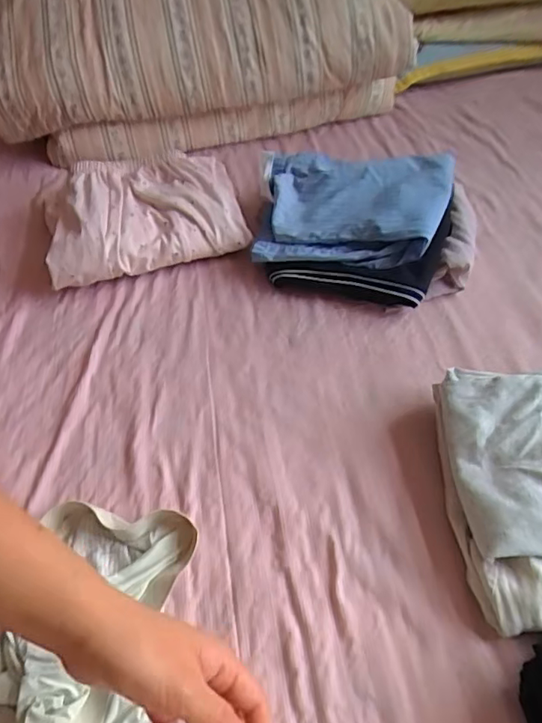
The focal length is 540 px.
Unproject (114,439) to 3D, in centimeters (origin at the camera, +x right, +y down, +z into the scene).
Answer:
(-17.5, 8.8, 60.5)

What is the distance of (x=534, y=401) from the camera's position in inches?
21.49

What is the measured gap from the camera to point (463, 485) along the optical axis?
525mm

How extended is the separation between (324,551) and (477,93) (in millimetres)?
1055

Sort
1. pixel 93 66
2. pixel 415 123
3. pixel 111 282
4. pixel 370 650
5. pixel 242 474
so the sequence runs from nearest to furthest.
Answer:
pixel 370 650 < pixel 242 474 < pixel 111 282 < pixel 93 66 < pixel 415 123

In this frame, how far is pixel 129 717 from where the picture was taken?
1.432ft

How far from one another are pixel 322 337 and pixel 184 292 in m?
0.200

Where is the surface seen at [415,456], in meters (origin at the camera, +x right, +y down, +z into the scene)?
(0.158, 0.104, 0.592)

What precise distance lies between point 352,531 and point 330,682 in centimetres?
13.5

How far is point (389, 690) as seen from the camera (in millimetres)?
455

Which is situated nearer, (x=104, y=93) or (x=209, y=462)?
(x=209, y=462)

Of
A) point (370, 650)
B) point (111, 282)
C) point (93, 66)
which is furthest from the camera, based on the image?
point (93, 66)

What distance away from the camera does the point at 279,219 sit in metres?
0.745

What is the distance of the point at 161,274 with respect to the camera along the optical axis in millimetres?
756

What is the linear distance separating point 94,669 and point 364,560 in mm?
297

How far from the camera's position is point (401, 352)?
2.177 feet

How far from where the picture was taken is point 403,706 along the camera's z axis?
0.448 metres

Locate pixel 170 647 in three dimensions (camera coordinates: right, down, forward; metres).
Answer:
(-0.056, 0.159, 0.301)

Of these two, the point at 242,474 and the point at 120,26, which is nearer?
the point at 242,474

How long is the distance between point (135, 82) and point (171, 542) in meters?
0.774

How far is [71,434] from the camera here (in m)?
0.612

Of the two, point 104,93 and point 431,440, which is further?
point 104,93

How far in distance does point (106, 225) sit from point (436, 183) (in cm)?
45.4
